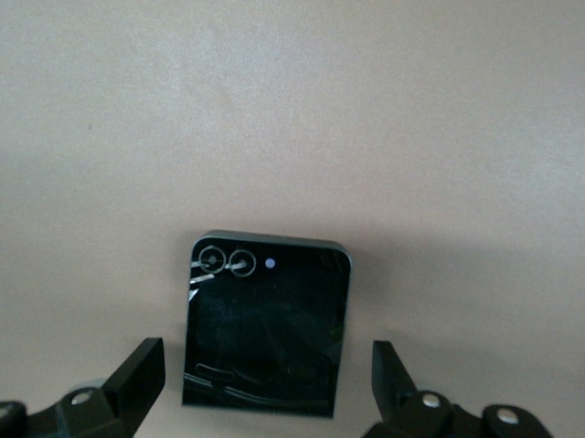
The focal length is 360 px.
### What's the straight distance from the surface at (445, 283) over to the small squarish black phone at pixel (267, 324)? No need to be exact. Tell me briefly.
Somewhere around 9 centimeters.

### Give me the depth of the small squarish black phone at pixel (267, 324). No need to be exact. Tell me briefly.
Roughly 16 centimeters from the viewpoint.

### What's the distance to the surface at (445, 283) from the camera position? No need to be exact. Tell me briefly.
It's about 17 centimeters away.

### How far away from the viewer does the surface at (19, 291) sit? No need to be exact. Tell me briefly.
Around 17 centimeters.

